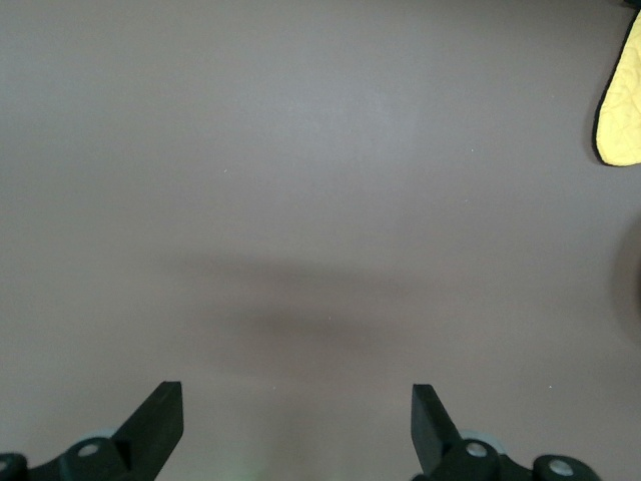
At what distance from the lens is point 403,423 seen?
2.120ft

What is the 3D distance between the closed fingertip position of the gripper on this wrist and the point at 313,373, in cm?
48.9

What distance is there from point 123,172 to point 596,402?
84.3cm

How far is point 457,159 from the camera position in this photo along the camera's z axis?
577 millimetres

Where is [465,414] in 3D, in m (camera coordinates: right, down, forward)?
(0.236, 0.283, 0.643)

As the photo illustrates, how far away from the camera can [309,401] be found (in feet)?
2.097

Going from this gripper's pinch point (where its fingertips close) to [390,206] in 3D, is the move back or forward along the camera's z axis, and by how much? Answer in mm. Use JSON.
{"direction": "forward", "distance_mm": 423}

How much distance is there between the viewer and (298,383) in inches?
24.97

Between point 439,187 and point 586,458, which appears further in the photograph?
point 586,458

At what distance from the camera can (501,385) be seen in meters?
0.635

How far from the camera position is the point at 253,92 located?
0.562 meters

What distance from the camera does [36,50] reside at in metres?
0.555

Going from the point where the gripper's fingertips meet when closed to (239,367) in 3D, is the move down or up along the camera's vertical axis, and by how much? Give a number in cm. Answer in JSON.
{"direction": "down", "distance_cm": 13.7}

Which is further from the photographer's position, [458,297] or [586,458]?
[586,458]

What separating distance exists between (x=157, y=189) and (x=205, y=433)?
1.343ft

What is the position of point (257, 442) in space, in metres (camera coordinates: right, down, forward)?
(-0.111, 0.334, 0.652)

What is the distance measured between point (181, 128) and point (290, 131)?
161 millimetres

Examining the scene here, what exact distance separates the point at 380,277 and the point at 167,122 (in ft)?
1.292

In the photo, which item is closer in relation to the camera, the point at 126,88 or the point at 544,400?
the point at 126,88

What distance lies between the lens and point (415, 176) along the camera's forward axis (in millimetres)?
581

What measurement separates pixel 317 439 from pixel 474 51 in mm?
653

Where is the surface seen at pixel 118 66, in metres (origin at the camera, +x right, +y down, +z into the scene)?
(-0.298, -0.258, 0.558)

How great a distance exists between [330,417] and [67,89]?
2.126 ft

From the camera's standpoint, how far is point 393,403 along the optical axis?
640mm

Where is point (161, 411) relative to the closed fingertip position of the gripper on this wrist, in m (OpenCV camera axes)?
(-0.045, -0.006, -0.033)
